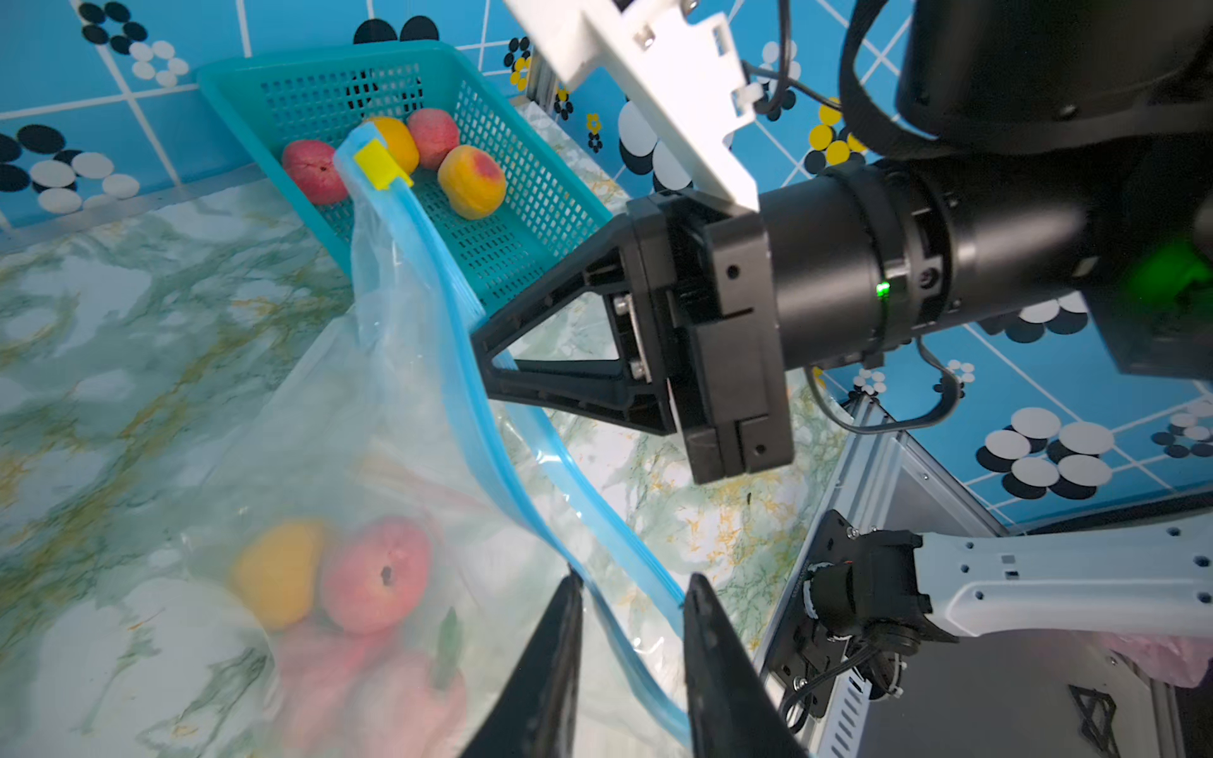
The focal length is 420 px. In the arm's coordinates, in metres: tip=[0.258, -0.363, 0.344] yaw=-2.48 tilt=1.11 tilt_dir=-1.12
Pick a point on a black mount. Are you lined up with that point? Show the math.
Black mount: pixel (676, 264)
Spot straight below the gripper: (476, 645)
Gap right in the picture ≈ 0.006 m
Gap up in the picture ≈ 0.076 m
Picture right, in the arm's axes = (cos(yaw), sin(yaw)) = (cos(-2.48), sin(-2.48)) = (-0.789, -0.614)
Picture up, in the arm's axes = (-sin(yaw), cos(yaw)) = (0.614, -0.789)
Move = gap right · picture right + gap up · picture up = 0.006 · (-0.789, -0.614) + 0.076 · (0.614, -0.789) = (0.042, -0.064) m
Goal = tip + move = (0.258, -0.363) + (0.042, -0.064) = (0.300, -0.427) m
Distance to move = √(0.042² + (-0.064)²) = 0.077 m
Lined up (within 0.02 m)? 0.077 ≥ 0.02, so no
